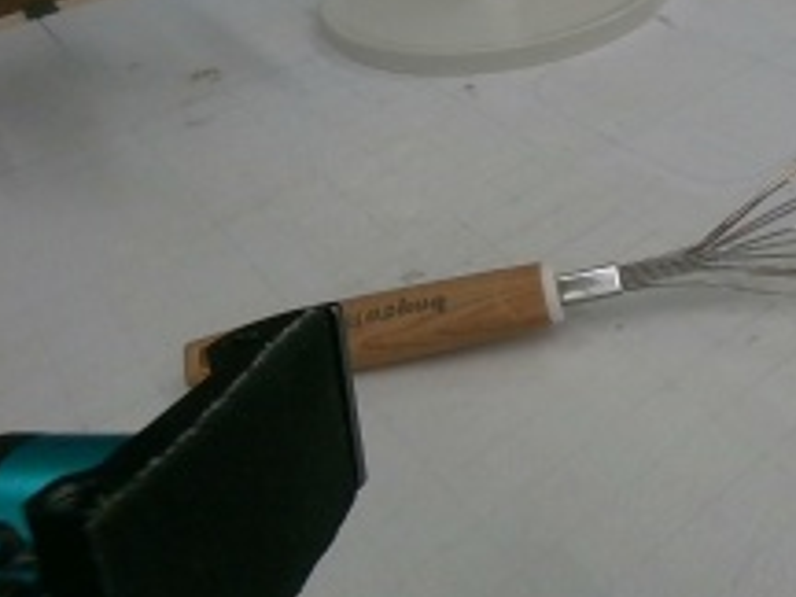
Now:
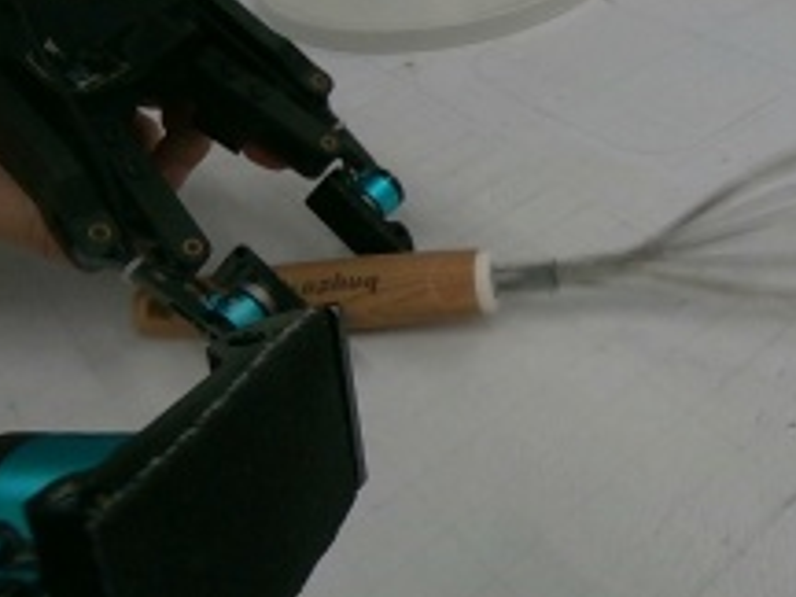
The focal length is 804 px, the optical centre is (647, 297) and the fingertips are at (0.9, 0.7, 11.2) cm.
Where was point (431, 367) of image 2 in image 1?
[500, 398]
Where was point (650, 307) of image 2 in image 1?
[721, 342]
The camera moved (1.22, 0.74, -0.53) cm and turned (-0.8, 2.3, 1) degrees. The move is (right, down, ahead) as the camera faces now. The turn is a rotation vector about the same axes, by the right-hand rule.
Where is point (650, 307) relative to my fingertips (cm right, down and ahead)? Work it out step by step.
Match in image 1: (721, 342)
Lens distortion: small
With the camera's turn undone = (721, 342) rotated by (0.8, -2.3, -1) degrees = (689, 330)
Shift in x = 689 − 650 = 39 px
Pixels from centre = 689 − 647 = 42 px
Depth = (focal length × move right − pixels from centre × move ahead) ÷ shift = (804 × 1.22 − 42 × (-0.53)) ÷ 39 = (980.88 − (-22.26)) ÷ 39 = 1003.14 ÷ 39 = 25.7 cm
Right of the camera = (x − centre x) × depth ÷ focal length = (650 − 647) × 25.7 ÷ 804 = 0.1 cm
Down from the camera = (y − centre y) × depth ÷ focal length = (307 − 297) × 25.7 ÷ 804 = 0.3 cm
Offset = (right, down, depth) − fingertips = (0.1, 0.3, 25.7) − (0.9, 0.7, 11.2) = (-0.8, -0.4, 14.5) cm
Between the fingers? no
